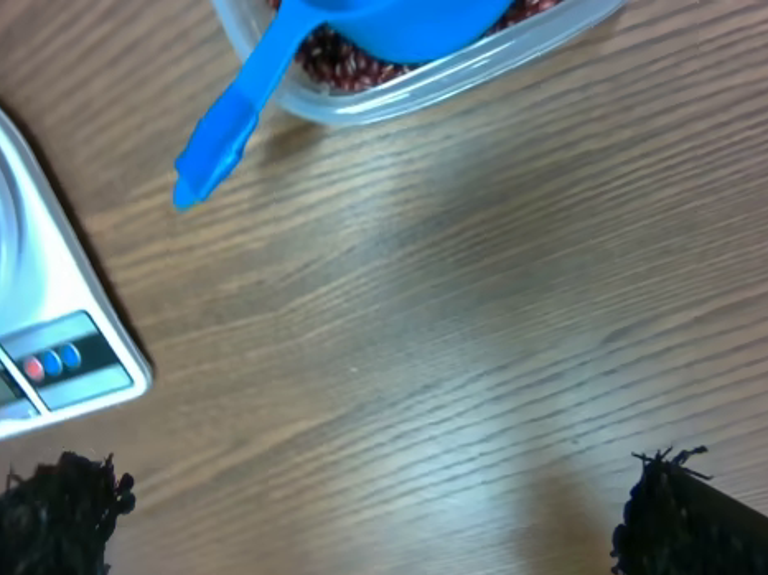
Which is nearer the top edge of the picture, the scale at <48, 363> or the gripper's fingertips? The scale at <48, 363>.
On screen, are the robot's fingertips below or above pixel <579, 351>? Below.
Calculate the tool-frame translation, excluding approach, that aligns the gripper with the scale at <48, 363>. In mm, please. Left 197 millimeters, then down 98 millimeters.
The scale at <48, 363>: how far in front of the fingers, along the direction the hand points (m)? About 0.198 meters.
